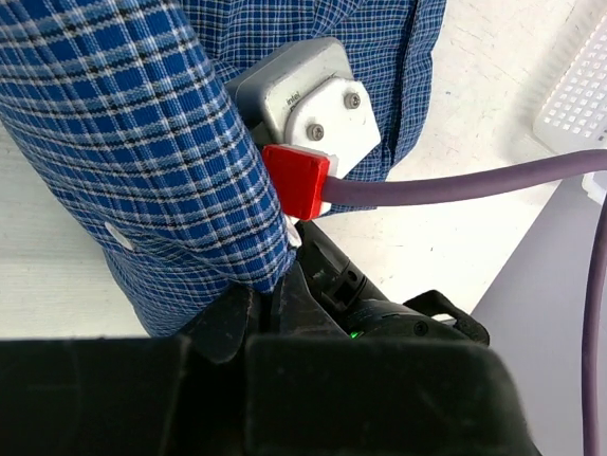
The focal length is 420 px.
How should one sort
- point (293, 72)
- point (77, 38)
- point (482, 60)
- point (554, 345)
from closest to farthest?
point (77, 38)
point (293, 72)
point (482, 60)
point (554, 345)

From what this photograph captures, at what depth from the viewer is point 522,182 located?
12.2 centimetres

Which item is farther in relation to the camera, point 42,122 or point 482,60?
point 482,60

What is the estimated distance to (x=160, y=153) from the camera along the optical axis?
8.9 centimetres

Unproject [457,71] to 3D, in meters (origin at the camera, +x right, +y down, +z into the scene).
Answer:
(0.151, -0.154, 0.408)

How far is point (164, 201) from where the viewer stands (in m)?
0.096

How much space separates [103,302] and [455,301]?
60.0 cm

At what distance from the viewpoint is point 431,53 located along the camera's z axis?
1.231ft

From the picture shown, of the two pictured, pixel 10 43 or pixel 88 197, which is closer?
pixel 10 43

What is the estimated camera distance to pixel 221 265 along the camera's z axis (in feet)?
0.356

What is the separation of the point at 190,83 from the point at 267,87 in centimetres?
4.2

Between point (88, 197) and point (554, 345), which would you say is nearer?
point (88, 197)

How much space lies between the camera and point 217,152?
93 mm

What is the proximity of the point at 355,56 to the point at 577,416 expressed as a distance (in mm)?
751

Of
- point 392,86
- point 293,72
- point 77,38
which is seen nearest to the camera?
point 77,38

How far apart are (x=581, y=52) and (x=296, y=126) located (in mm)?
540

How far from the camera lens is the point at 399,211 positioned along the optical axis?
48.7 cm

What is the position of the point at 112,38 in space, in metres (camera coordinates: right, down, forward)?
(-0.036, -0.035, 0.075)

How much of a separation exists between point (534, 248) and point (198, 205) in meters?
0.816

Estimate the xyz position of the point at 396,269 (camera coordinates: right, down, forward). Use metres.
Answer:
(0.123, 0.055, 0.558)

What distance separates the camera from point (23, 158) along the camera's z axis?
0.237 metres

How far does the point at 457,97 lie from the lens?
43.1 cm

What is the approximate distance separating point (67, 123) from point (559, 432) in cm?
91.4
